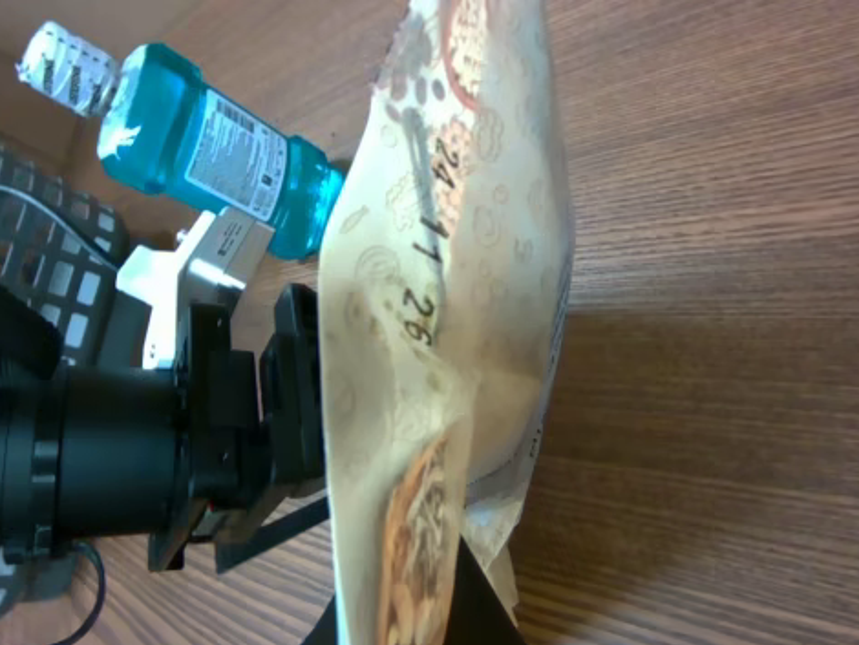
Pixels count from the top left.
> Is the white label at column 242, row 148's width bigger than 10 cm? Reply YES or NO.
NO
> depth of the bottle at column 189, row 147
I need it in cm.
30.9 cm
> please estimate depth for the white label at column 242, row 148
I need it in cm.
33.2 cm
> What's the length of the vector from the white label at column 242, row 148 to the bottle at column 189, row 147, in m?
0.032 m
